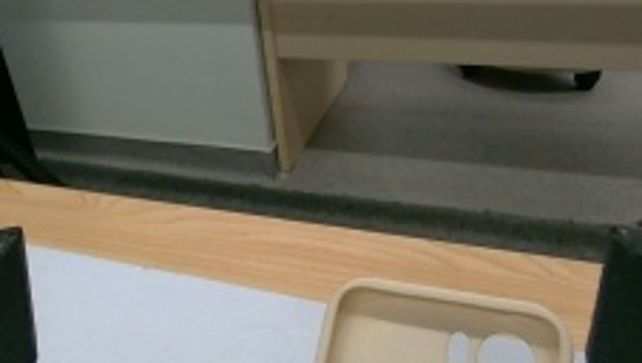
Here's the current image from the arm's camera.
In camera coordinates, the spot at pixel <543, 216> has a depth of 143.7 centimetres.
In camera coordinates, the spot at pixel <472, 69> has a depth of 210.1 centimetres.
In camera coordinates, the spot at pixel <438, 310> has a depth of 21.8 centimetres.
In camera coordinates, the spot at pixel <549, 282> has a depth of 38.8 centimetres.
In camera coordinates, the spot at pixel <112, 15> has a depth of 152.7 centimetres.
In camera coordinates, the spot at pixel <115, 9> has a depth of 151.2 centimetres.
